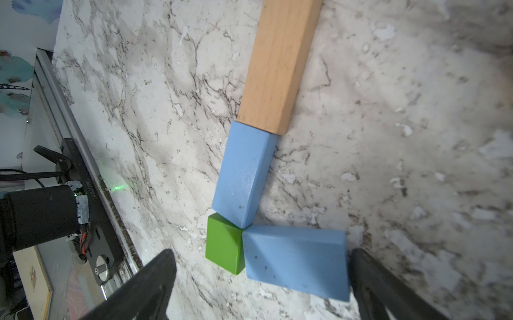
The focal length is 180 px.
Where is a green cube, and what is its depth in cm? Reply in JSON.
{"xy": [224, 243], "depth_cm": 12.3}
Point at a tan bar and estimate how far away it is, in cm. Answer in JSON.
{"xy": [277, 64], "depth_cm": 9.9}
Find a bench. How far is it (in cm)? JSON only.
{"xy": [416, 138], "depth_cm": 8.3}
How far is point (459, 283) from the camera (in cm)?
7.9
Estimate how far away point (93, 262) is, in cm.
23.7
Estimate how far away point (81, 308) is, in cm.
28.5
